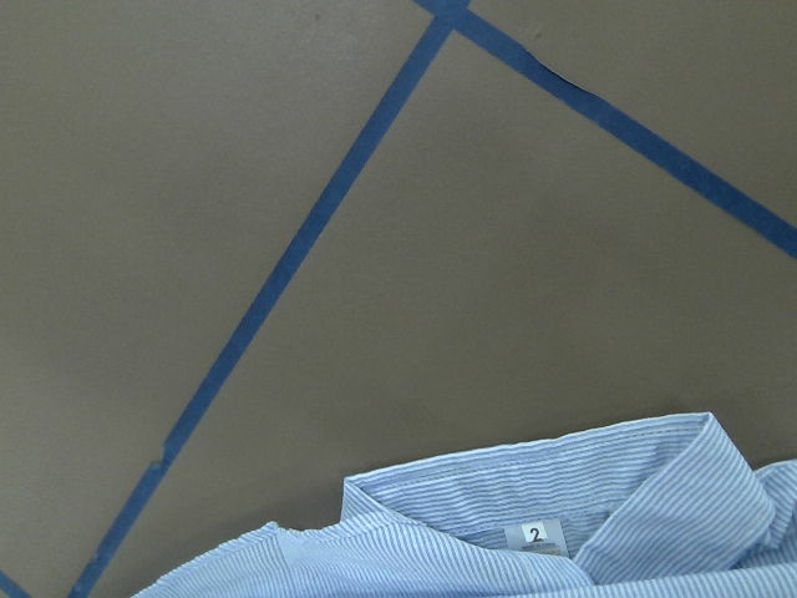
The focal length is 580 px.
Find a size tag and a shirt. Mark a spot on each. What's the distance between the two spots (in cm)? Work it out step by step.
Size tag: at (536, 536), depth: about 26.4 cm
Shirt: at (656, 505), depth: about 24.8 cm
Difference in the image plane: about 5.2 cm
Depth difference = 26.4 - 24.8 = 1.6 cm
Straight-line distance = sqrt(difference in the image plane^2 + depth difference^2) = sqrt(5.2^2 + 1.6^2) = 5.4 cm
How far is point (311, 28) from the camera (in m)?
0.27
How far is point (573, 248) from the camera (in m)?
0.25
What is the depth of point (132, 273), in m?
0.29
